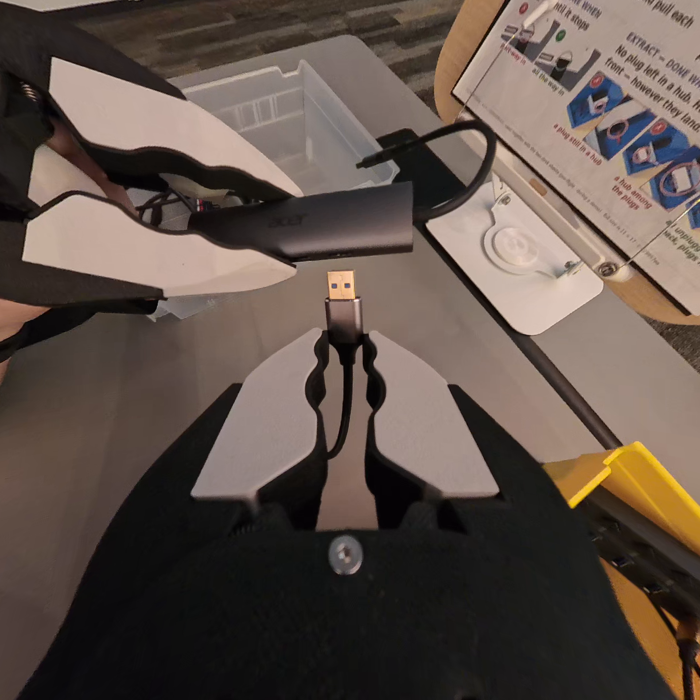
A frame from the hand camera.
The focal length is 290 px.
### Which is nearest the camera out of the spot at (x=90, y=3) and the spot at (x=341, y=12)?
the spot at (x=90, y=3)

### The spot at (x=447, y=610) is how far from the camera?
4.4 centimetres

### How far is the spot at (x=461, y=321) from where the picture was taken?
36.7 centimetres

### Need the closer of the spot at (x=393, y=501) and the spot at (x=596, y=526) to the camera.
the spot at (x=393, y=501)

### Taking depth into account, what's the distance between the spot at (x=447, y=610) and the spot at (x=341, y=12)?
304.7 centimetres

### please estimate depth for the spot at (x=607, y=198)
23.0 centimetres

